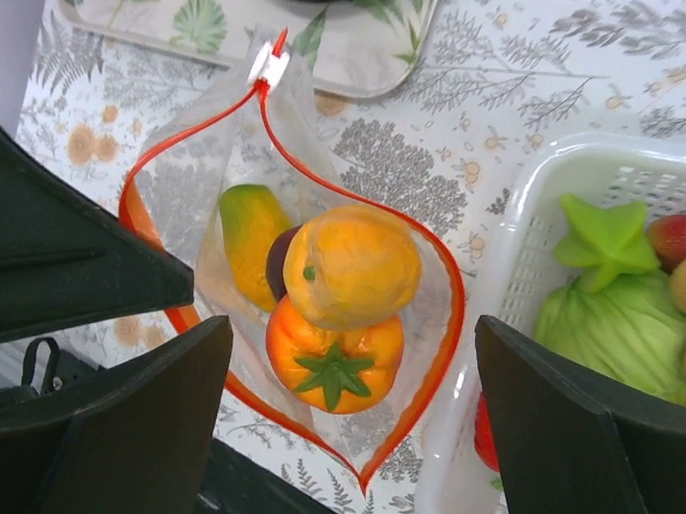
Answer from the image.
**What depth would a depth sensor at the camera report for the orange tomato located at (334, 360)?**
24.3 cm

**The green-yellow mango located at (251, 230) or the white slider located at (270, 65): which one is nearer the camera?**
The white slider

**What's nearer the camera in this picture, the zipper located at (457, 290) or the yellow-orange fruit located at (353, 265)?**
The yellow-orange fruit

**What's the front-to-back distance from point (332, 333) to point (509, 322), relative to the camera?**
5.2 cm

